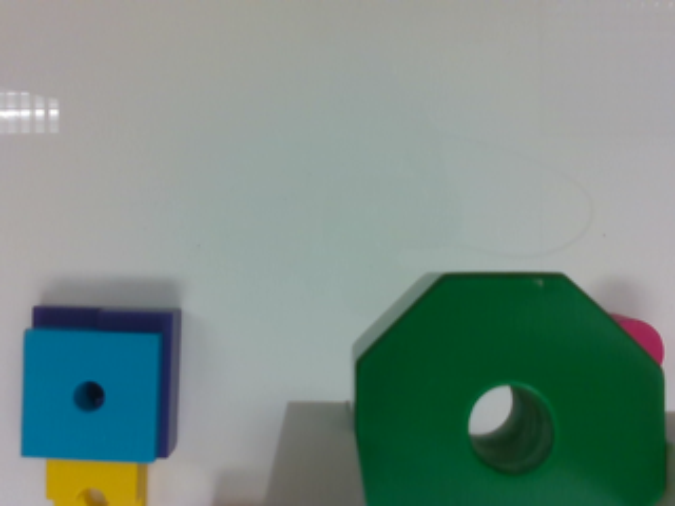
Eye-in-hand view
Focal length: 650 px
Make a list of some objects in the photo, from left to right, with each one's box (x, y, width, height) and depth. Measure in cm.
light blue square block: [21, 329, 141, 133], 35.2 cm
dark blue block: [34, 306, 147, 152], 35.0 cm
yellow block: [46, 460, 102, 46], 35.1 cm
green octagonal block: [354, 274, 313, 232], 10.9 cm
pink block: [612, 314, 52, 51], 34.0 cm

